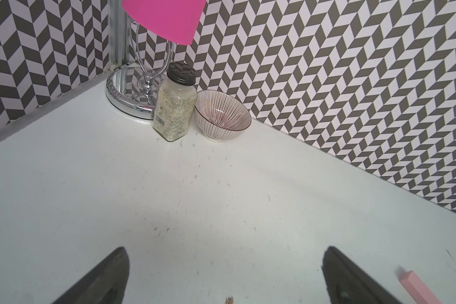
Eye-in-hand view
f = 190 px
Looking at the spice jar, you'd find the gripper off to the right in this shot.
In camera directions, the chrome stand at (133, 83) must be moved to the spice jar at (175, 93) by 4 inches to the right, 2 inches down and 4 inches back.
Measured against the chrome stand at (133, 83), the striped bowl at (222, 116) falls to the right in the image.
